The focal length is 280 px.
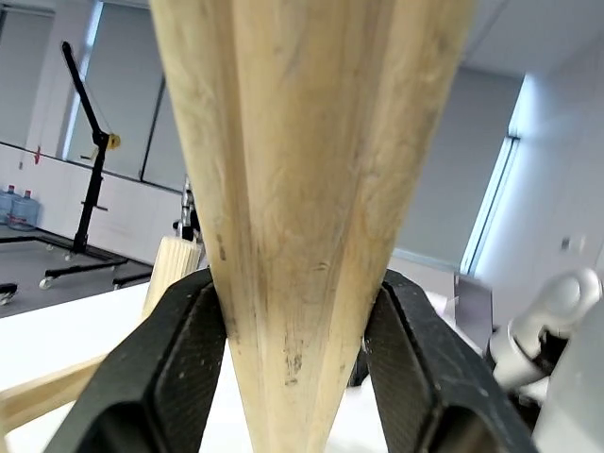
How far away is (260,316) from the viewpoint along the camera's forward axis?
0.075 meters

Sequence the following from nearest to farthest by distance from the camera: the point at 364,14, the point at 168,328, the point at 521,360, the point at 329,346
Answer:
the point at 364,14 → the point at 168,328 → the point at 329,346 → the point at 521,360

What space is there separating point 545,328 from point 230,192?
40.1 centimetres

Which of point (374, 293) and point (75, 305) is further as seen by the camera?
point (75, 305)

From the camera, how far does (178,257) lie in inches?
10.82

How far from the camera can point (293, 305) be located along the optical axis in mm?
72

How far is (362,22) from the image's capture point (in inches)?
1.63

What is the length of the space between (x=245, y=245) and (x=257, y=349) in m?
0.037

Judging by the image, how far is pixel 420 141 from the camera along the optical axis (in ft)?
0.172

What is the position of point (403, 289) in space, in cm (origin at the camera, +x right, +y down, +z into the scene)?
(2.7, 1.1, 7.5)

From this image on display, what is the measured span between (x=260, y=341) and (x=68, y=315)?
23.91 inches

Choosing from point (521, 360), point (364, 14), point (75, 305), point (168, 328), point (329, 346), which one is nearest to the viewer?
point (364, 14)

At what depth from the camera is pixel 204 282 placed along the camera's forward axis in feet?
0.257

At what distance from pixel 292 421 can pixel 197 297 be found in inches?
2.54

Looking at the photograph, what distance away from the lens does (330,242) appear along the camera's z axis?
0.203 feet

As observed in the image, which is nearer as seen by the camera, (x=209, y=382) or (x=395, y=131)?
(x=395, y=131)

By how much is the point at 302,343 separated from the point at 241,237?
3.7 cm

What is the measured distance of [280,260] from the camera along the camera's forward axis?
0.211 feet

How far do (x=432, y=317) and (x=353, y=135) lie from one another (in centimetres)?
4.3

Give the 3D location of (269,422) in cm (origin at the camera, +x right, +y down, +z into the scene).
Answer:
(-1.2, 6.5, 10.6)

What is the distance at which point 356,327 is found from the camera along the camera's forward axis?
7.9cm

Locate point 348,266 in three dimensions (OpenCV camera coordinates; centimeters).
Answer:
(1.1, 0.5, 6.6)

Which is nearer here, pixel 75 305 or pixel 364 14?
pixel 364 14
